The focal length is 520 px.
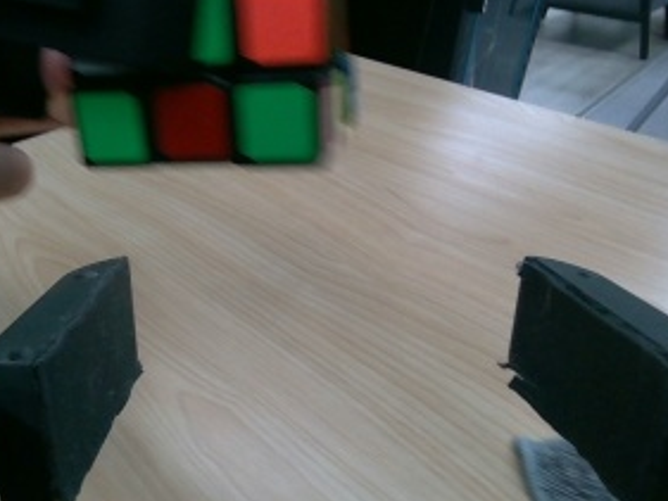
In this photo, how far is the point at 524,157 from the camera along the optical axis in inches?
17.68

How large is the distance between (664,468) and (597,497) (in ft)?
0.56

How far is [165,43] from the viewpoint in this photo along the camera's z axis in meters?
0.09

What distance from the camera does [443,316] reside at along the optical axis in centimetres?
29.1

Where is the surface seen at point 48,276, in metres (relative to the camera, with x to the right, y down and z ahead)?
(-0.173, 0.016, 0.296)

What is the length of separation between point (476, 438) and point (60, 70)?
215 millimetres

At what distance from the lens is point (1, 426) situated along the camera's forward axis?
0.06m

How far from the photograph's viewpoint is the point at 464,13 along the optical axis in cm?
137.1

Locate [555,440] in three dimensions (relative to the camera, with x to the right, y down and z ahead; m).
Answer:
(0.095, 0.083, 0.233)

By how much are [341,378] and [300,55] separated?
0.593 ft

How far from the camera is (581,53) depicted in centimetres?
280.6

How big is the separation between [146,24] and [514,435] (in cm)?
21.9

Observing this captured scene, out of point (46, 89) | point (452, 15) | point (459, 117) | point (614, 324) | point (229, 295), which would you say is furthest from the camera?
point (452, 15)

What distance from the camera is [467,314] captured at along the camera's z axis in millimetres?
293

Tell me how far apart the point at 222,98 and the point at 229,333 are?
0.18m

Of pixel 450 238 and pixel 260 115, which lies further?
pixel 450 238

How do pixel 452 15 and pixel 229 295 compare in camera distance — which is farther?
pixel 452 15

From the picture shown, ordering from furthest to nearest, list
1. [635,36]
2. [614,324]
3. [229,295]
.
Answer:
[635,36] → [229,295] → [614,324]

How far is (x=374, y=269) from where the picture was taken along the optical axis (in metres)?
0.32

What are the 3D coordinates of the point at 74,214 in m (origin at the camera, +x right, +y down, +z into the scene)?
(-0.184, -0.025, 0.349)

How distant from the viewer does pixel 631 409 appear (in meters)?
0.07

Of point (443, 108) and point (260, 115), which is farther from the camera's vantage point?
point (443, 108)

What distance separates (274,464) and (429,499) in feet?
0.21
